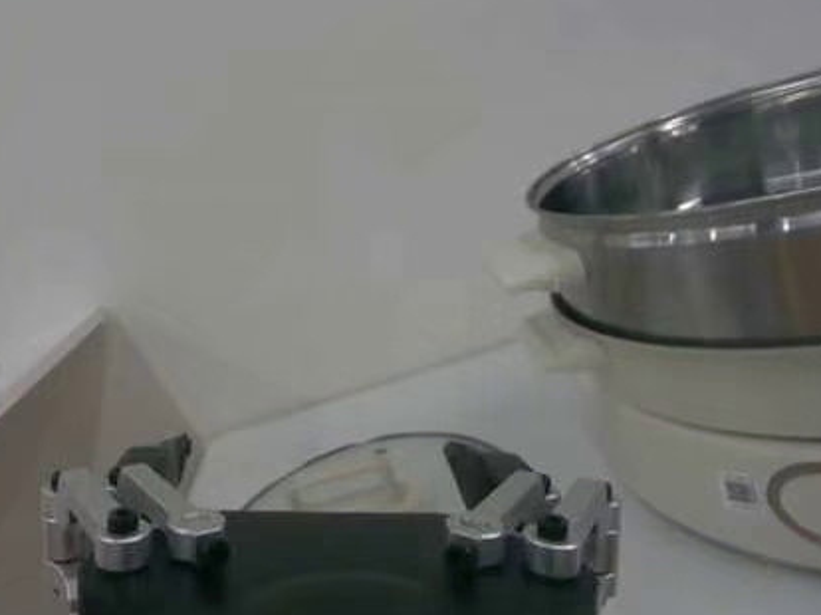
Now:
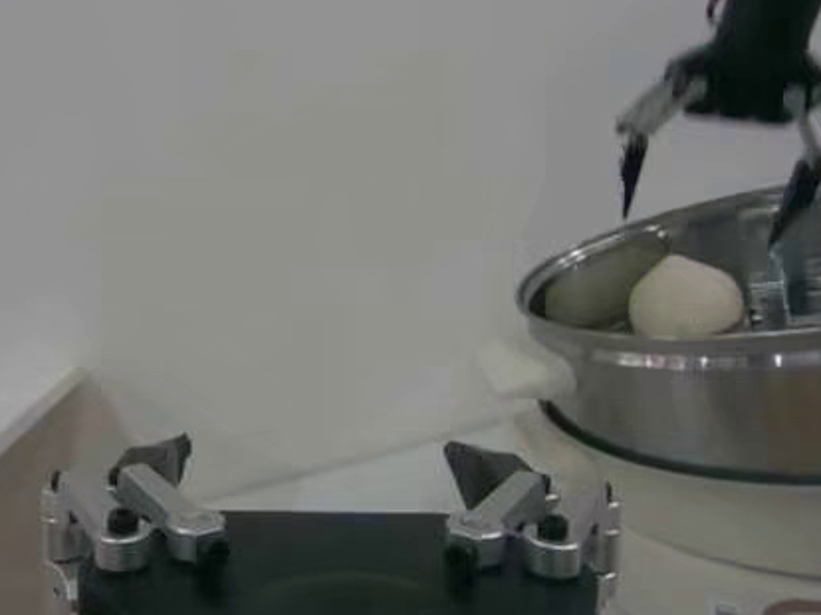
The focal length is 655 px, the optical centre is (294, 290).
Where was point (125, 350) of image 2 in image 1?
[147, 287]
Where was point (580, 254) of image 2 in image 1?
[591, 158]
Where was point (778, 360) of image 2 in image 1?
[786, 223]
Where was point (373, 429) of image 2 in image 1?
[393, 353]
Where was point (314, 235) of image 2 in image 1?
[326, 162]
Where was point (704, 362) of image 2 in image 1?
[713, 233]
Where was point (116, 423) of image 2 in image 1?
[139, 357]
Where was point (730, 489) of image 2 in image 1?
[739, 358]
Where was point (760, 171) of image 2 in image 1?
[778, 71]
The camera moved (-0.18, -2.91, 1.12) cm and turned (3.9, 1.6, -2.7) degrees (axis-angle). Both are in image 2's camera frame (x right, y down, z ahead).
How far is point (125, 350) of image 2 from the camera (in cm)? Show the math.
Match in image 1: (147, 287)
Lens distortion: small
Without the rotation = (147, 287) rotated by (-3.9, -1.6, 2.7) degrees = (127, 324)
Parallax in y = 324 - 350 = -26 px
Pixels from centre = 324 - 290 = 34 px
Depth = (focal length * move down - pixels from centre * move ahead) / parallax = (655 * (-2.91) - 34 * 1.12) / (-26) = (-1906.05 - 38.08) / (-26) = -1944.13 / (-26) = 74.8 cm
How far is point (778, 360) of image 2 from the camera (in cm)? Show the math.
Match in image 1: (786, 223)
Lens distortion: small
Without the rotation = (786, 223) rotated by (-3.9, -1.6, 2.7) degrees = (758, 291)
Parallax in y = 291 - 360 = -69 px
Pixels from centre = 291 - 290 = 1 px
Depth = (focal length * move down - pixels from centre * move ahead) / parallax = (655 * (-2.91) - 1 * 1.12) / (-69) = (-1906.05 - 1.12) / (-69) = -1907.17 / (-69) = 27.6 cm
